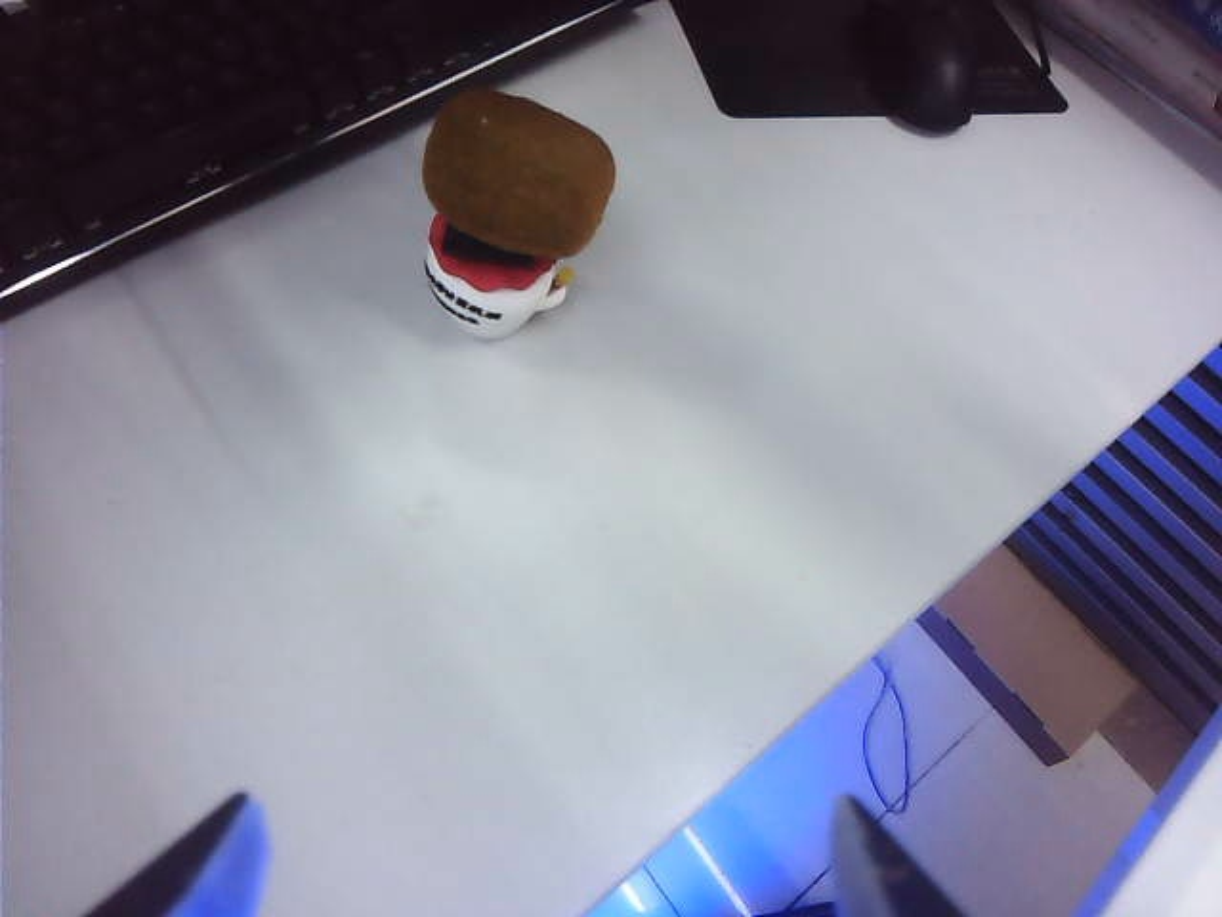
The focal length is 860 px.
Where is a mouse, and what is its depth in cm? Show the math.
Location: (919, 46)
Opposite edges: (865, 66), (976, 66)
Span in the image = 976 - 865 = 111 px
True span ≈ 6.5 cm
Distance from the camera = focal length * true span / span in the image = 860 * 6.5 / 111 = 50.4 cm
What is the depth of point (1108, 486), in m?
1.12
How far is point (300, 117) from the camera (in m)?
0.39
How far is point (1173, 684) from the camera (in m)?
1.16
